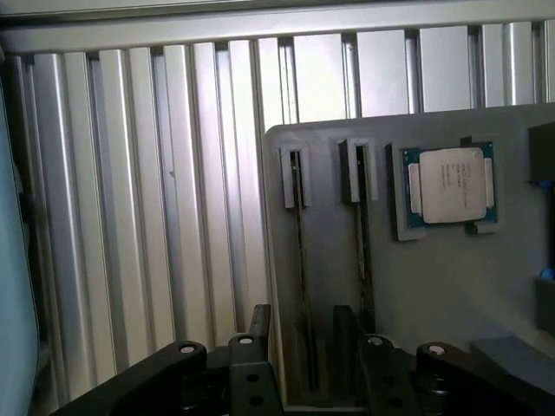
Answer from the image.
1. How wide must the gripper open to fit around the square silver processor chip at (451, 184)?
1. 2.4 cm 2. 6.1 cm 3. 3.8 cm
3
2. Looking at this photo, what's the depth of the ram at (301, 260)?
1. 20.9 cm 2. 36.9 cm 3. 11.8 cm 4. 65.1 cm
1
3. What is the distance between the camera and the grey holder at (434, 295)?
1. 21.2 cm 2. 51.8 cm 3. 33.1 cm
1
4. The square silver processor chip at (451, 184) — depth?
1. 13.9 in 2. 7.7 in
2
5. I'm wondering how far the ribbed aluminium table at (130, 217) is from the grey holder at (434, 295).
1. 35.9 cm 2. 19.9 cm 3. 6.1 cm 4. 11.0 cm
2
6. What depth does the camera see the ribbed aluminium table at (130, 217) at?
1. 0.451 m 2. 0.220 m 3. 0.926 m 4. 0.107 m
2
